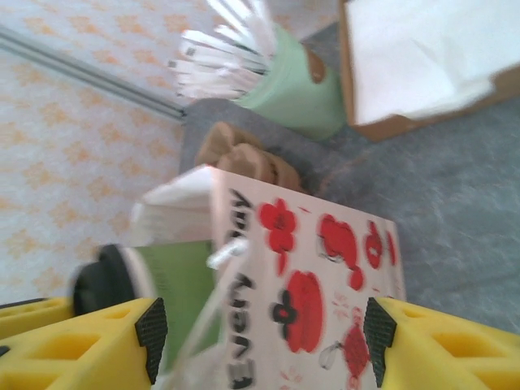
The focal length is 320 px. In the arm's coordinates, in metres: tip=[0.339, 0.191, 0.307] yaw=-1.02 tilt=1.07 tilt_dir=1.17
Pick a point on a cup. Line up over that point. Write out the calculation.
Cup: at (175, 284)
Spot straight below the gripper: (503, 305)
Offset right in the image ≈ -0.106 m
Offset up in the image ≈ 0.013 m
Image right, in the arm's axes = (cos(yaw), sin(yaw)) = (cos(-1.02), sin(-1.02)) = (0.523, -0.852)
Image up, in the arm's axes = (-sin(yaw), cos(yaw)) = (0.852, 0.523)
Move = offset right * image right + offset up * image up = -0.106 * (0.523, -0.852) + 0.013 * (0.852, 0.523) = (-0.044, 0.097) m
Target = tip + move = (0.339, 0.191) + (-0.044, 0.097) = (0.295, 0.288) m
Distance to move = sqrt((-0.044)^2 + 0.097^2) = 0.107 m
Lined up already (within 0.02 m)? 0.107 >= 0.02, so no
